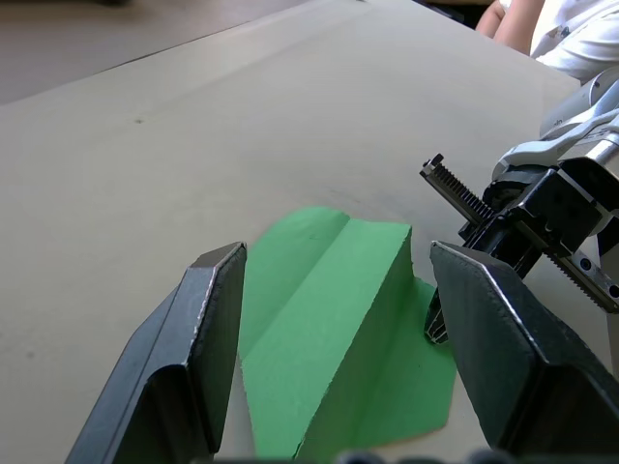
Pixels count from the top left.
greater camera distance (the point at column 522, row 290, the paper located at column 338, row 330): paper located at column 338, row 330
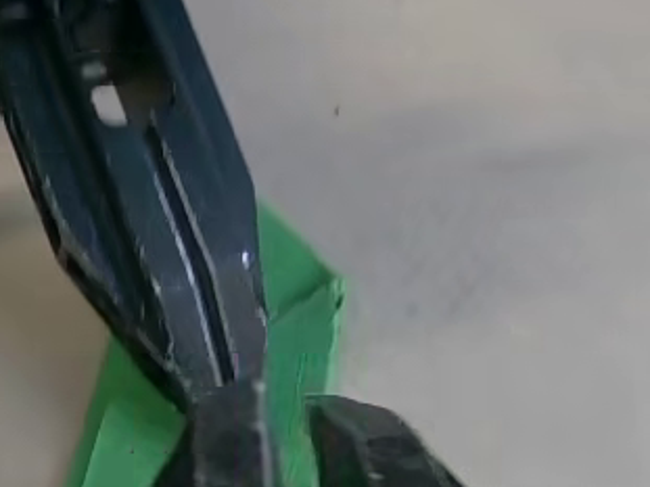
greater camera distance (the point at column 189, row 272, the point at column 308, row 172): point at column 308, row 172
